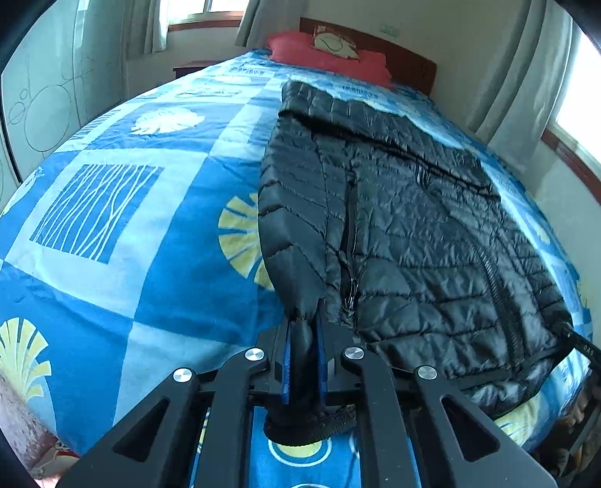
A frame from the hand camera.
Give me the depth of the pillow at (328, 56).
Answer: The pillow at (328, 56) has a depth from the camera of 43.5 inches.
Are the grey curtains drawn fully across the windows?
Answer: No, they are pulled aside, leaving the windows at least partly uncovered.
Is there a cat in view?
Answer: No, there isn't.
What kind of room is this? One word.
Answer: Bedroom
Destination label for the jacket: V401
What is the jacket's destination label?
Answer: The jacket's destination label is V401.
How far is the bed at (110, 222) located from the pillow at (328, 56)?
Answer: The estimated distance from the pillow at (328, 56) to the bed at (110, 222) is 59.7 inches.
